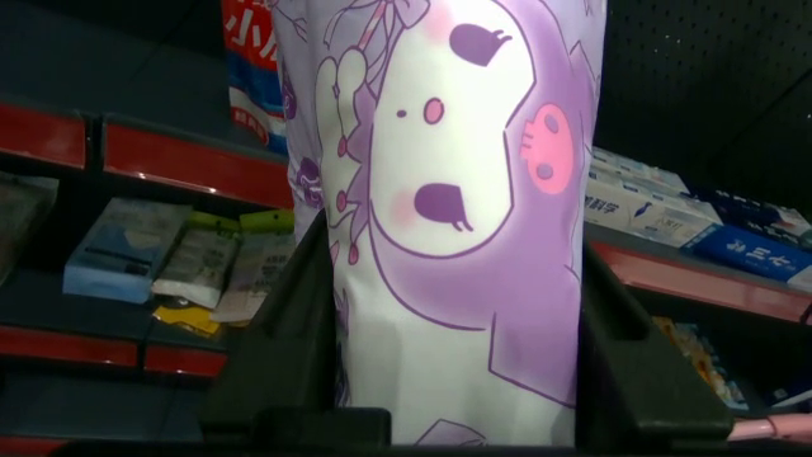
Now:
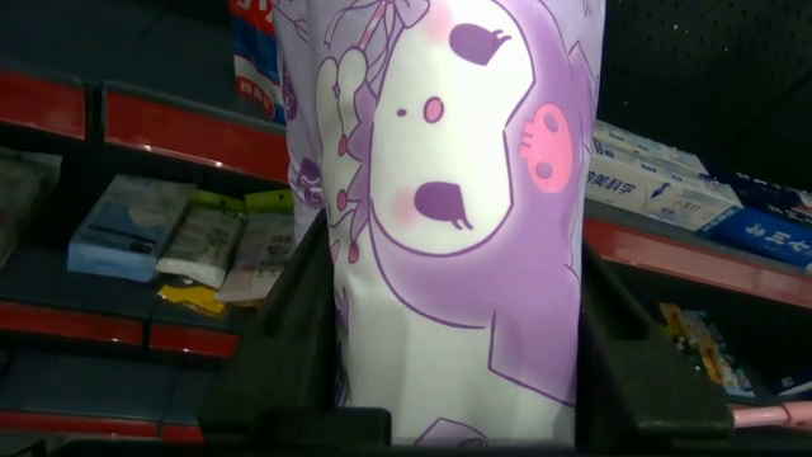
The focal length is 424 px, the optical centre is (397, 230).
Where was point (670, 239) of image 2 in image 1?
[654, 256]
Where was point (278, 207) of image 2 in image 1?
[273, 227]
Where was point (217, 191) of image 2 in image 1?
[213, 212]
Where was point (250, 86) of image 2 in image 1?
[245, 116]
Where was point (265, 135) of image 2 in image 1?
[260, 162]
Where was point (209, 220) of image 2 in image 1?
[205, 241]
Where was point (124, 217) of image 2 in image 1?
[120, 240]
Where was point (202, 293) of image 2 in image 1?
[197, 314]
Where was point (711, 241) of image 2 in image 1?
[694, 258]
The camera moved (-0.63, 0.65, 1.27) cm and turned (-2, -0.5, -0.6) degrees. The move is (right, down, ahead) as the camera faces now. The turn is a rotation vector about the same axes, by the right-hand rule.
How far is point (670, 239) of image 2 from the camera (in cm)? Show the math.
Match in image 1: (654, 256)
Lens distortion: small
Corrected for the turn = (654, 256) rotated by (2, 0.5, 0.6) degrees = (658, 244)
Parallax in x = 658 - 670 = -12 px
Pixels from centre = 658 - 397 = 261 px
Depth = (focal length × move right - pixels from centre × move ahead) / parallax = (424 × (-0.63) - 261 × 1.27) / (-12) = (-267.12 - 331.47) / (-12) = -598.59 / (-12) = 49.9 cm
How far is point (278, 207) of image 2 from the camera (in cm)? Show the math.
Match in image 1: (273, 227)
Lens distortion: small
Corrected for the turn = (273, 227) rotated by (2, 0.5, 0.6) degrees = (277, 211)
Parallax in y = 211 - 207 = 4 px, too small to triangulate
Depth ≈ 78.2 cm
